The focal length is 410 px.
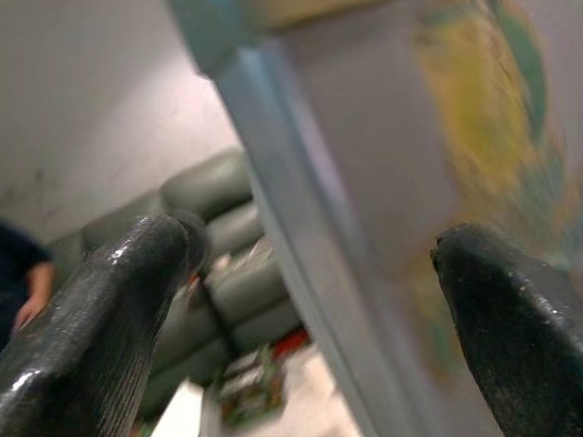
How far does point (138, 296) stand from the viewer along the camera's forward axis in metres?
0.071

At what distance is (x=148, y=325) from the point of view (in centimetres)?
7.6

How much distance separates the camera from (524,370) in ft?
0.225

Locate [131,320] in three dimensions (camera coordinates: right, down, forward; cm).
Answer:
(-2.7, 1.7, 6.9)

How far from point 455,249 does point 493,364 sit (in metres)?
0.025

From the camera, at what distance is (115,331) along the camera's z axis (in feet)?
0.208

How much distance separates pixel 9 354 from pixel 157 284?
27mm

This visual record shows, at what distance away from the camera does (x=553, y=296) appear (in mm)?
67

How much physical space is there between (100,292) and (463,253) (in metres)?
0.071

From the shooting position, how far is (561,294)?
0.068 m

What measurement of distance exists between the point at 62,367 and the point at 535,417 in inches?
2.88

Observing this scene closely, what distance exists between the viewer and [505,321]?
0.072 meters

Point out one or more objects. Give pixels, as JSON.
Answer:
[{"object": "grey sofa", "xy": [211, 253]}]

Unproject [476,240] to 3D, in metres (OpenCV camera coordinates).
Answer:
(0.039, 0.005, 0.087)

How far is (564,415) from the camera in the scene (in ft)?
0.200
